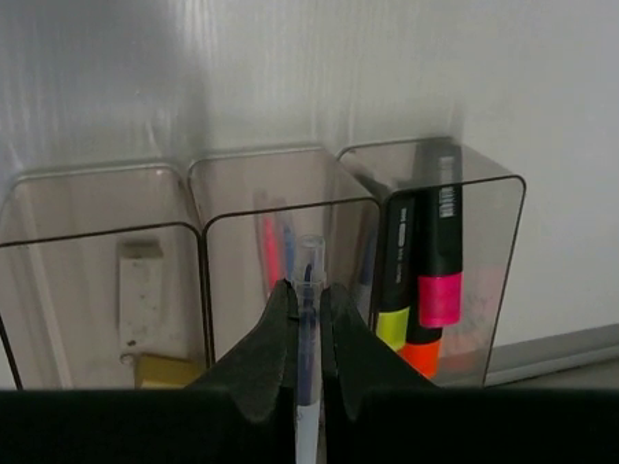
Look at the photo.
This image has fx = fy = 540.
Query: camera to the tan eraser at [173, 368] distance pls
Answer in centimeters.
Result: 30.5 centimeters.
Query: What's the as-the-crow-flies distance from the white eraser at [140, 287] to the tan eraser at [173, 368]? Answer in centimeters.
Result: 6.0 centimeters.
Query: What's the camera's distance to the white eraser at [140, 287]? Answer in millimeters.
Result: 271 millimeters.
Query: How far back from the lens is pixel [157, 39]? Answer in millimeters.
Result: 233 millimeters.
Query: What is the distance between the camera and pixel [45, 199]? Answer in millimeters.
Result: 235 millimeters.
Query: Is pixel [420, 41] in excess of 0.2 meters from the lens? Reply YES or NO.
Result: YES.
